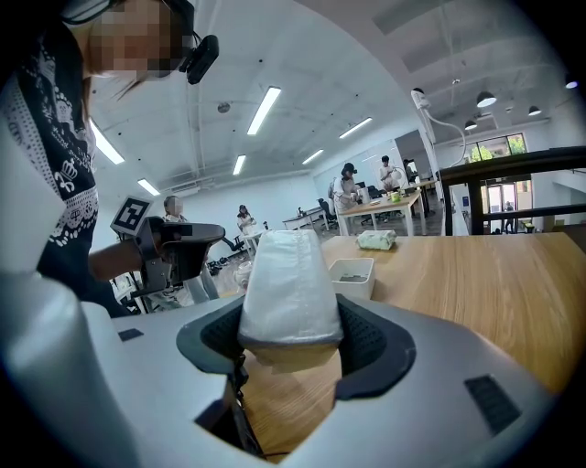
**As seen in the photo, which lies farther from the camera: the spot at (x=405, y=207) or the spot at (x=404, y=150)?**
spot at (x=404, y=150)

**As seen in the photo, which lies farther from the camera: the spot at (x=405, y=142) or the spot at (x=293, y=204)?**
spot at (x=293, y=204)

**As seen in the photo, which lies farther from the camera: the spot at (x=281, y=282) or the spot at (x=191, y=205)?**
spot at (x=191, y=205)

**The spot at (x=214, y=112): more than 16 ft from the lens or not? (Y/N)**
N

**Kindly provide the distance between the spot at (x=191, y=205) and the spot at (x=214, y=112). (Unit: feet) A rough figure will do. Number only.**
12

**I'm wondering how far the spot at (x=293, y=204) is from the spot at (x=281, y=282). (Unit: feet) A rough figure will do. Number only.**
20

